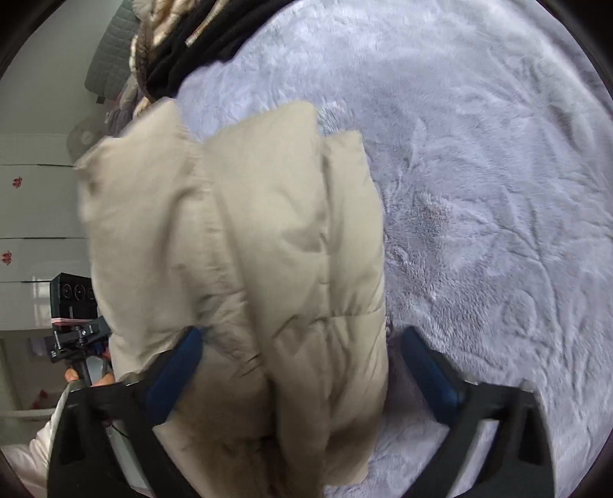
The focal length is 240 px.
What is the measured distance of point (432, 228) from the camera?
0.406ft

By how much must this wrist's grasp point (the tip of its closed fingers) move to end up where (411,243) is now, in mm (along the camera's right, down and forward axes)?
(65, -48, 3)

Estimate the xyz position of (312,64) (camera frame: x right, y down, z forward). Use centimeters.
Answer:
(1.0, -19.1, 16.9)

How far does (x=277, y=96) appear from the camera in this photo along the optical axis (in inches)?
7.90

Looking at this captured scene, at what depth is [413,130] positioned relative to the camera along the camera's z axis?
0.124 metres

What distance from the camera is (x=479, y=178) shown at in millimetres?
103

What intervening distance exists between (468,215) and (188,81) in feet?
1.773

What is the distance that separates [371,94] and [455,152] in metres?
0.079

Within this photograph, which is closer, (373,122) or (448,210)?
(448,210)

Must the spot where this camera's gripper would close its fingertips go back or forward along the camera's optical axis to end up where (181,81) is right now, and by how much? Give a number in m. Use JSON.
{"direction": "forward", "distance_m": 0.239}

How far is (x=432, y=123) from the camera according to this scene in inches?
4.60

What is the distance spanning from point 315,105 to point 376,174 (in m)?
0.091

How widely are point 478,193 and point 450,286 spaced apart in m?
0.058

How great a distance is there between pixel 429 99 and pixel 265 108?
16.6 centimetres

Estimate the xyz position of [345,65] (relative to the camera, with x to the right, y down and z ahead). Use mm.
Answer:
(38, -171, 150)

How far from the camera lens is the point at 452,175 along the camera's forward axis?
0.112m

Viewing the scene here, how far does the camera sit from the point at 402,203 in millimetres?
134

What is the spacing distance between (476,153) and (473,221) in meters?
0.044

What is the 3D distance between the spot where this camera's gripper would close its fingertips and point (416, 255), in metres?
0.080

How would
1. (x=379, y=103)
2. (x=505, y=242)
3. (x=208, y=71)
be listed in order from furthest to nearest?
(x=208, y=71), (x=379, y=103), (x=505, y=242)

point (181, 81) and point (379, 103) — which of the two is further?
point (181, 81)

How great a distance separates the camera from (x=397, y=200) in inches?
5.34

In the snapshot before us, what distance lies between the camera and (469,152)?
106 millimetres

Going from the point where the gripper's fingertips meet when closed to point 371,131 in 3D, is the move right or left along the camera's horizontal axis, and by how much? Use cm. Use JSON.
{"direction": "right", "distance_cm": 4.8}

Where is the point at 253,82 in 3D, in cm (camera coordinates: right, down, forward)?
(-6.0, -22.6, 22.9)

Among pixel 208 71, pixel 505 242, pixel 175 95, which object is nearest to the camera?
pixel 505 242

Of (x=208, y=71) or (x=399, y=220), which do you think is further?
(x=208, y=71)
